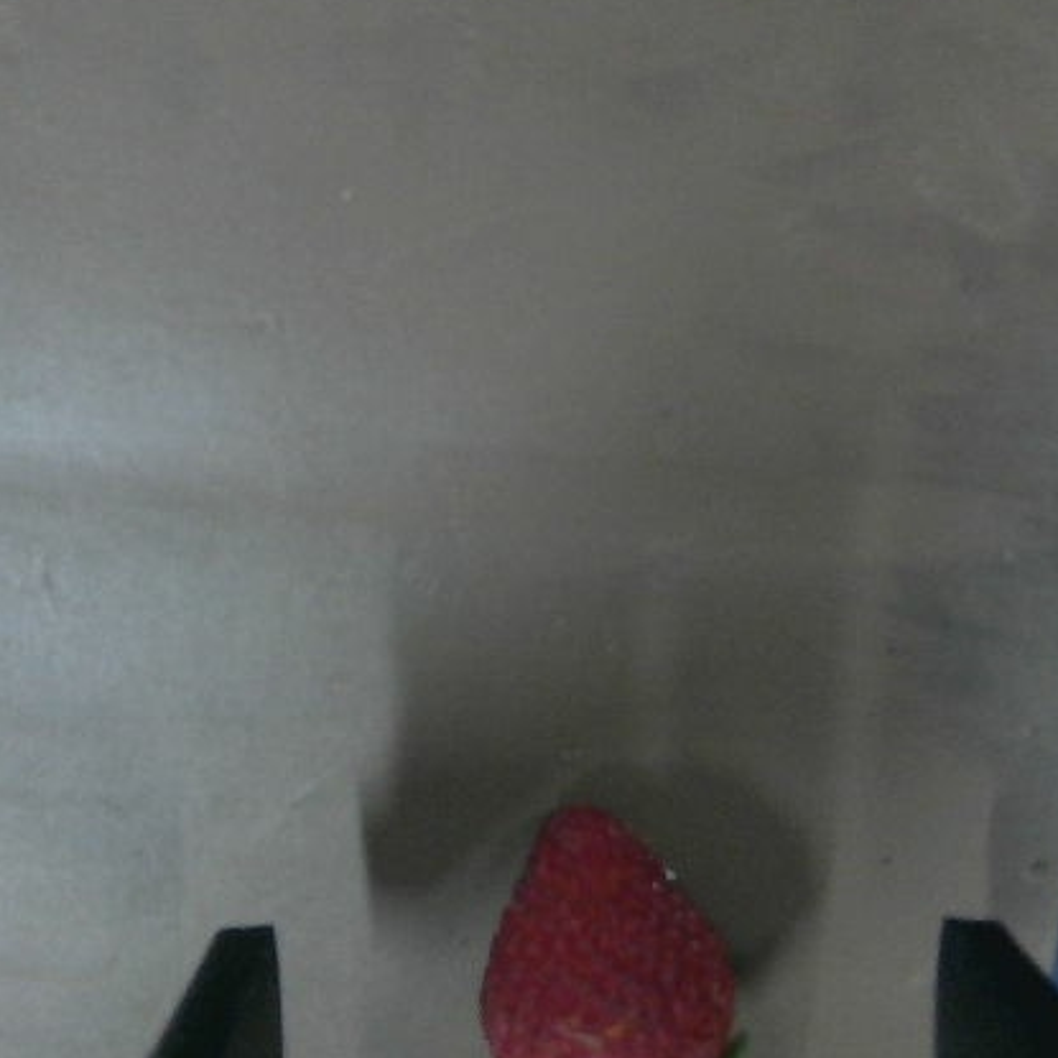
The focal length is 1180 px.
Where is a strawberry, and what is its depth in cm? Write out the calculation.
Pixel: (608, 990)
Opposite edges: (497, 932), (730, 1037)
Apparent size = √((730 − 497)² + (1037 − 932)²) = 256 px
Physical size ≈ 3.0 cm
Distance from the camera = focal length × physical size / apparent size = 1180 × 3.0 / 256 = 13.8 cm
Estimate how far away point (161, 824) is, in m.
0.16
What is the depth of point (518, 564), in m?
0.15
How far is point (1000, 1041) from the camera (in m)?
0.13
